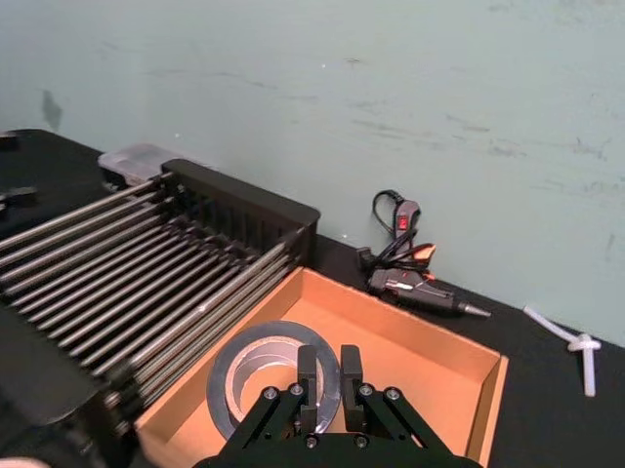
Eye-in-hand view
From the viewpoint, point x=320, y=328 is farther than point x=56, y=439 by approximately 10.2 centimetres.
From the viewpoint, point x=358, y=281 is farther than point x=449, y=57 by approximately 10.3 centimetres.
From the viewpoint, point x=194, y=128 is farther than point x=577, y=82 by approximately 25.6 centimetres.
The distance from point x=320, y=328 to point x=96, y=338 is 20.2 centimetres.
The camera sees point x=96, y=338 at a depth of 33.6 centimetres.
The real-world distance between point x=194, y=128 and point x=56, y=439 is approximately 41.4 centimetres.
